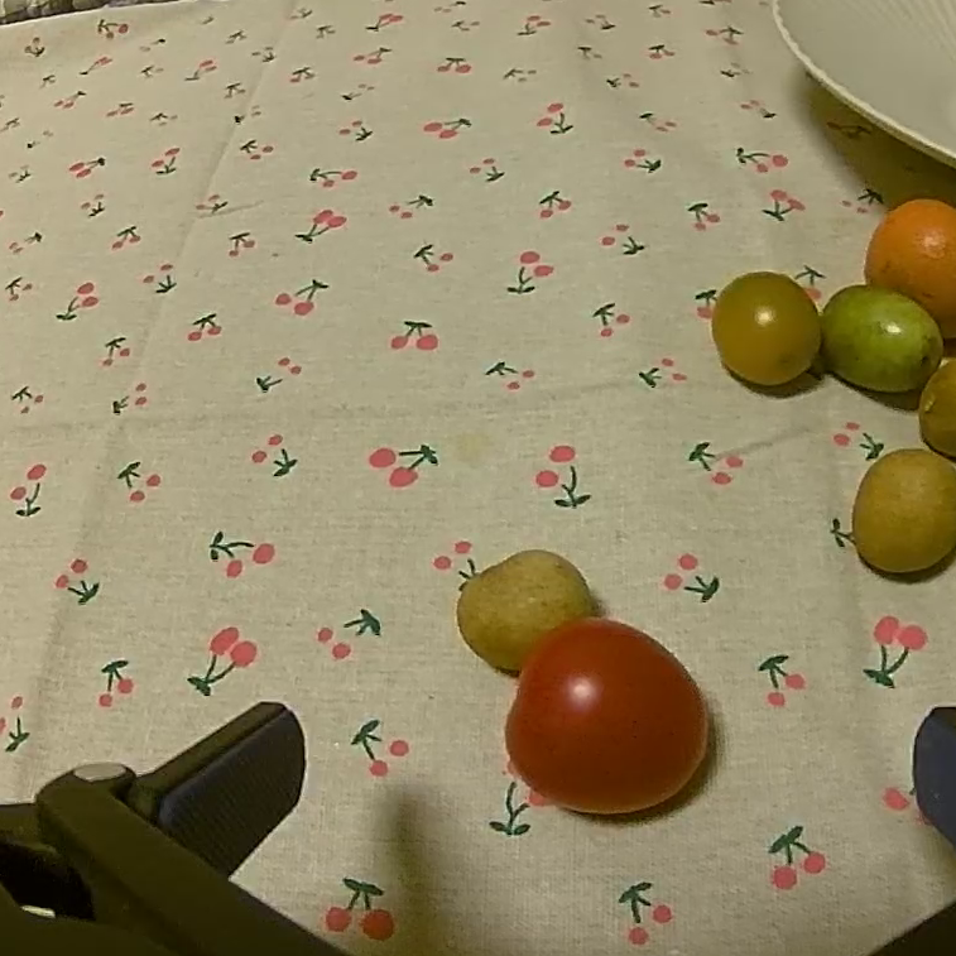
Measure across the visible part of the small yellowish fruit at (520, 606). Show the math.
Actual span: about 2.8 cm
Endpoints: (467, 645), (575, 567)
Apparent span = sqrt((575 - 467)^2 + (645 - 567)^2) = 133 px
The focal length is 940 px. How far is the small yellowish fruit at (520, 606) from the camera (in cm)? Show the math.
Depth = focal length * actual span / apparent span = 940 * 2.8 / 133 = 19.8 cm
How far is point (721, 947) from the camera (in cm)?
16.2
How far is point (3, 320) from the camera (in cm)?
27.0
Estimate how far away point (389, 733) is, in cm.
19.2
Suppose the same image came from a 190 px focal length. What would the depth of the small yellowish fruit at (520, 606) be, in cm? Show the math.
Depth = focal length * actual span / apparent span = 190 * 2.8 / 133 = 4.0 cm
